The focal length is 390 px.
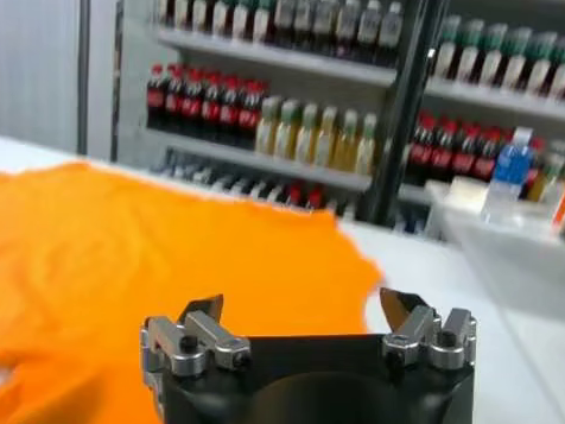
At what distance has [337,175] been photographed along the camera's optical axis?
1.287m

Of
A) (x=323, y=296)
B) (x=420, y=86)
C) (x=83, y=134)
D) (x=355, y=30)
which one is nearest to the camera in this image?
(x=323, y=296)

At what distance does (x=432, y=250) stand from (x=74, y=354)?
0.398 metres

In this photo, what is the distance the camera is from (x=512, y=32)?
115.0cm

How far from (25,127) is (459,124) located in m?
2.377

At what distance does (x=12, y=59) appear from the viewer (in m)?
2.226

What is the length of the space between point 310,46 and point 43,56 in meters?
1.685

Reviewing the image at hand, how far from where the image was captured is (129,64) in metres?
2.007

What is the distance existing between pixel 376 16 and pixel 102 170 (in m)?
1.029

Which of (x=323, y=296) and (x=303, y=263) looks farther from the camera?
(x=303, y=263)

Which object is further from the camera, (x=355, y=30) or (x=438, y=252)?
(x=355, y=30)

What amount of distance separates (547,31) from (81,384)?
1.474 m

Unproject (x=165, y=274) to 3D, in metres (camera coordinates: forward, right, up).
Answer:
(0.356, -0.105, -0.057)

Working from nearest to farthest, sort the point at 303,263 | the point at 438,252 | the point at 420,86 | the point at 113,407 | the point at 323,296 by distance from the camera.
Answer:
the point at 113,407, the point at 323,296, the point at 303,263, the point at 438,252, the point at 420,86

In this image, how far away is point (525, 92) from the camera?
115.5 cm

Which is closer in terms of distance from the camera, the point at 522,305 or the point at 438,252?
the point at 522,305

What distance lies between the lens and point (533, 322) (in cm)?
36.4

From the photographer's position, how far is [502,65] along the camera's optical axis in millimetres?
1161

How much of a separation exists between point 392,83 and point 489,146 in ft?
1.158

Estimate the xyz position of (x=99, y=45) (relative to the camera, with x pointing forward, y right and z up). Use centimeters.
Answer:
(208.6, -95.9, 86.9)

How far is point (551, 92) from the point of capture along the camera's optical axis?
3.788 ft

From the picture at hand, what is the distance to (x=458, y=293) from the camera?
1.294 feet

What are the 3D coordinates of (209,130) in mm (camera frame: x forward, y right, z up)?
(1383, -254, 285)
